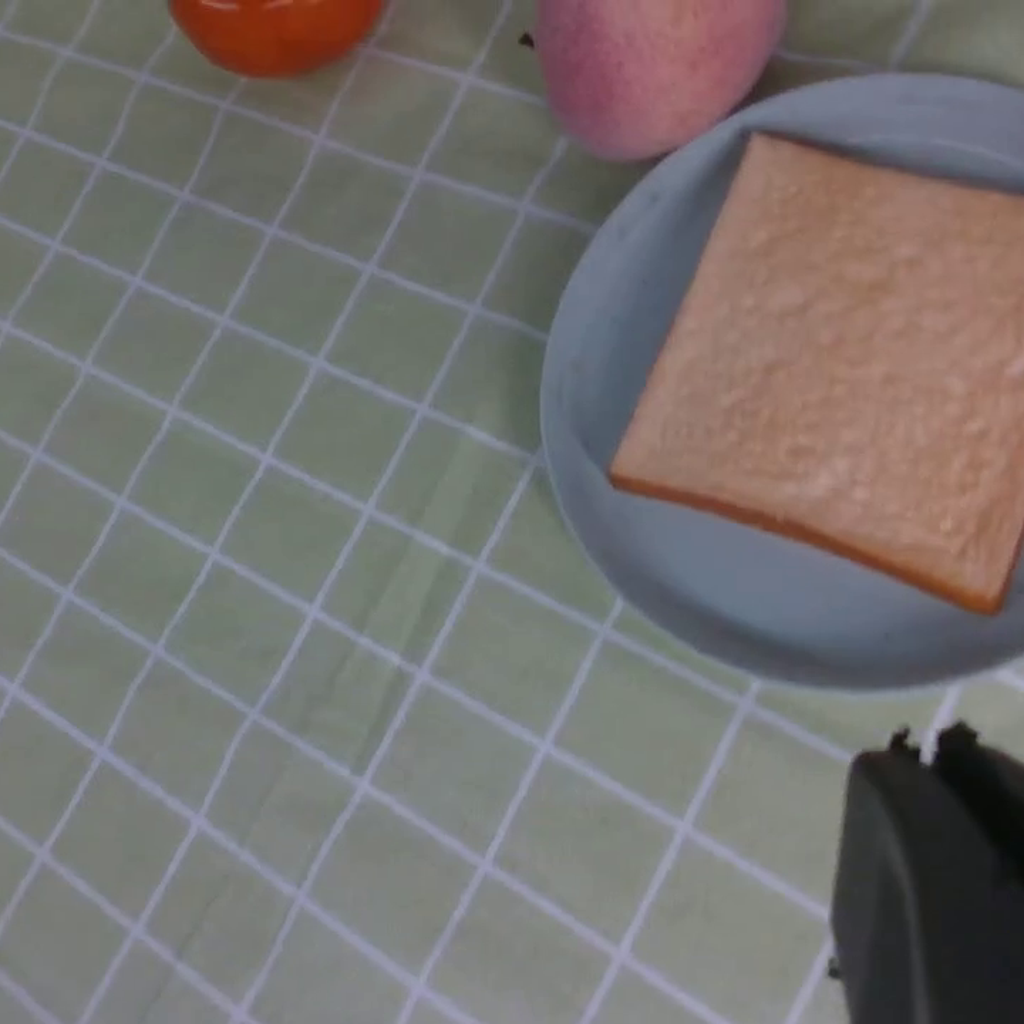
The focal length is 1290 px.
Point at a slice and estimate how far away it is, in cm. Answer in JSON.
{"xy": [891, 322], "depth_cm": 36.0}
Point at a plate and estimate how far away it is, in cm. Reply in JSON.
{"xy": [777, 609], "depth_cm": 38.3}
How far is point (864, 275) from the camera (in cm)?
36.7
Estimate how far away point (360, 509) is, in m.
0.452
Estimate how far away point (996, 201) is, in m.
0.365
